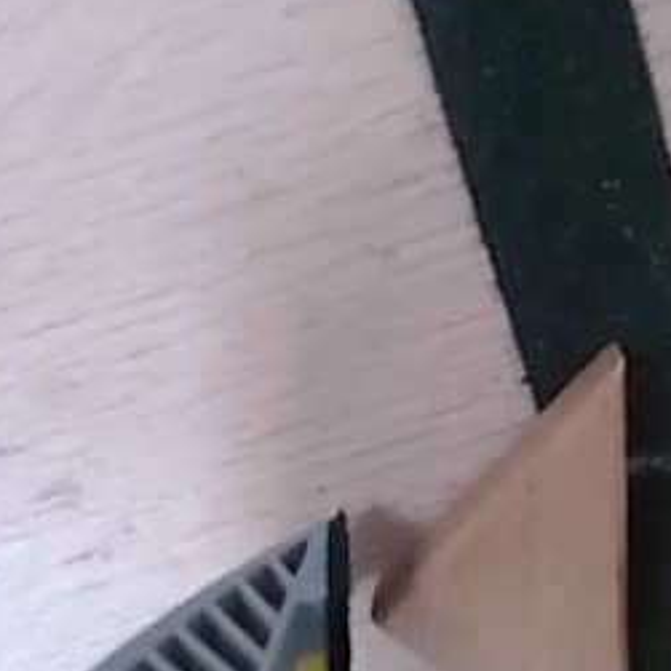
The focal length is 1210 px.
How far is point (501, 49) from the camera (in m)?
0.107
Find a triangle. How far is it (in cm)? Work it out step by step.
Pixel: (522, 605)
Edges: (374, 587), (625, 579)
Span in pixels = √((625 - 374)² + (587 - 579)²) = 251 px
Real span ≈ 2.5 cm
Depth = focal length · real span / span in pixels = 1210 · 2.5 / 251 = 12.1 cm
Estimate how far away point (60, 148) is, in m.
0.110
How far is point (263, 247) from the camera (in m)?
0.113
